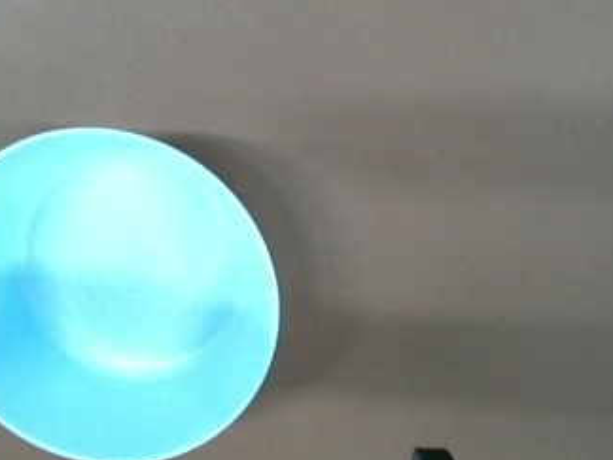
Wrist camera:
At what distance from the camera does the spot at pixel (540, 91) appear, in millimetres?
About 263 millimetres
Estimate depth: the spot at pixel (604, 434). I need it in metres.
About 0.297 metres
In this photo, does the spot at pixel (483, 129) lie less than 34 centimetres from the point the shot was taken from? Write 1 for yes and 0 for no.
1
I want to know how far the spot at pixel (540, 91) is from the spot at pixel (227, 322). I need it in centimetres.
About 14.1 centimetres
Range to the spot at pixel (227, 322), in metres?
About 0.277 metres
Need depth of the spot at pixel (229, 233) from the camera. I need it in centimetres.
About 26.7 centimetres
